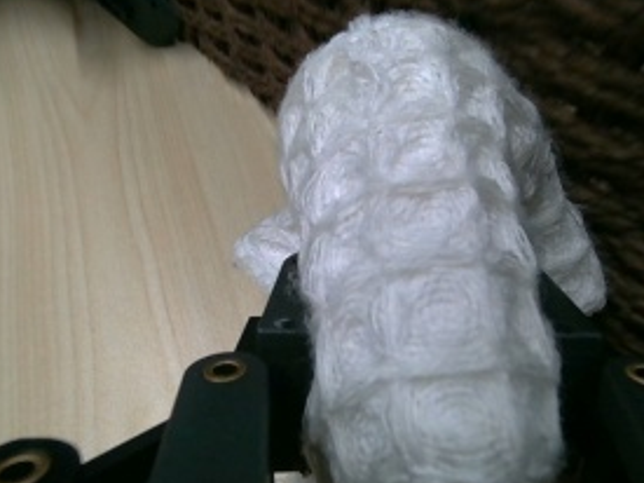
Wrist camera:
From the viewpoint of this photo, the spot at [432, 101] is 7.1 centimeters away.
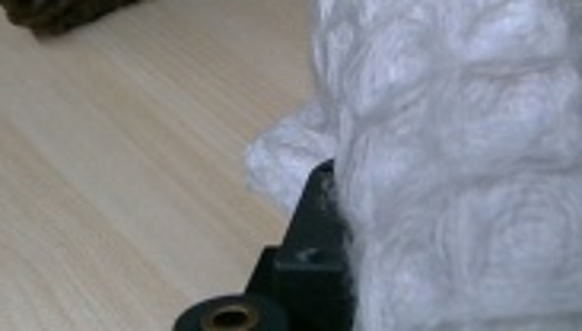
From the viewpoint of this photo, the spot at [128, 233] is 18.3 centimeters away.
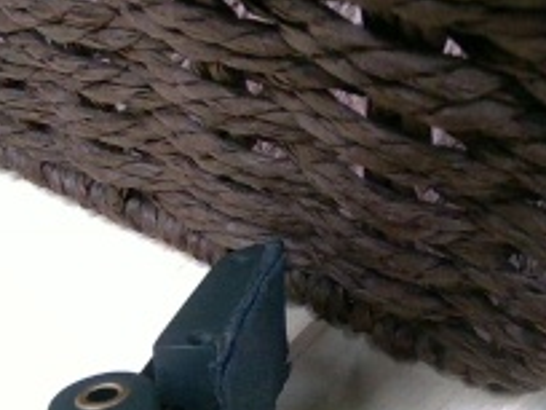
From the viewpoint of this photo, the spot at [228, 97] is 8.4 centimeters away.
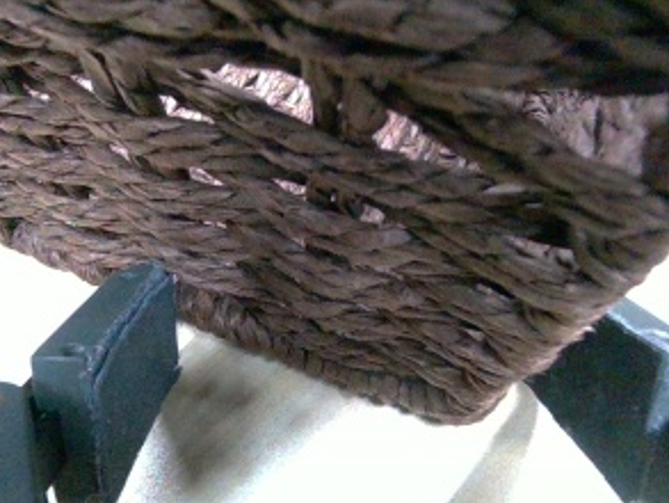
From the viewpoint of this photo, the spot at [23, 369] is 9.4 centimeters away.
